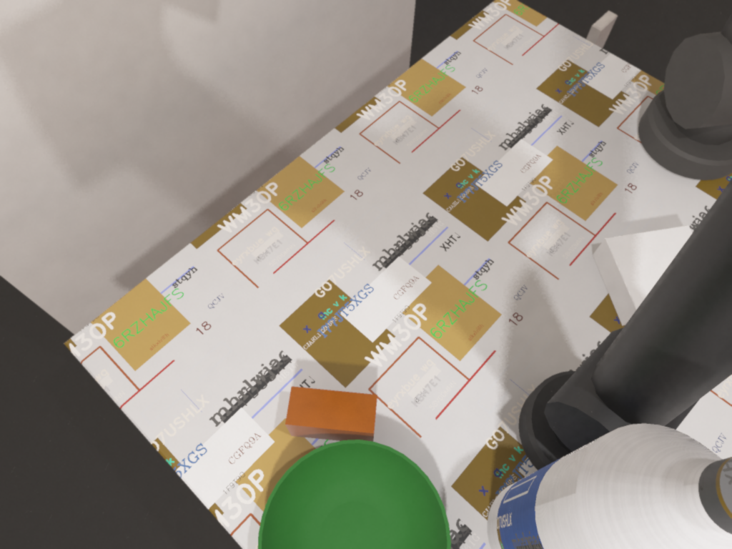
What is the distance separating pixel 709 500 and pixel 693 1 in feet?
8.469

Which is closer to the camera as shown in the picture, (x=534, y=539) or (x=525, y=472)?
(x=534, y=539)

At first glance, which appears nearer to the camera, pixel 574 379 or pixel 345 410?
pixel 574 379

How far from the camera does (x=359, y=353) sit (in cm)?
56.8

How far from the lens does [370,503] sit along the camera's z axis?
50.0cm

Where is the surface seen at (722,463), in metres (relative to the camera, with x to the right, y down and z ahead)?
(0.143, 0.076, 0.225)

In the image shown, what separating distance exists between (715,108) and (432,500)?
48.1cm

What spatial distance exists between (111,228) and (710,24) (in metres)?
2.351

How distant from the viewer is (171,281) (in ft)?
1.983

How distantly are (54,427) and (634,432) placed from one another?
1.517 meters

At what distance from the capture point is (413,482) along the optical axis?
48.4 centimetres

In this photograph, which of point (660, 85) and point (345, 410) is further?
point (660, 85)

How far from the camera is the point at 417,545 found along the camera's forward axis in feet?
1.561

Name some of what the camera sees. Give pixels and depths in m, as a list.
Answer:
- block (331, 414): 0.490 m

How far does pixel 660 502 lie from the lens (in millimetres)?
249

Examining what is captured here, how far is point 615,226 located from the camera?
0.639 metres

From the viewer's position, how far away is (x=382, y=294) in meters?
0.598

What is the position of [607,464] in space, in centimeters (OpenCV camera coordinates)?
(12.2, 9.6, 28.3)
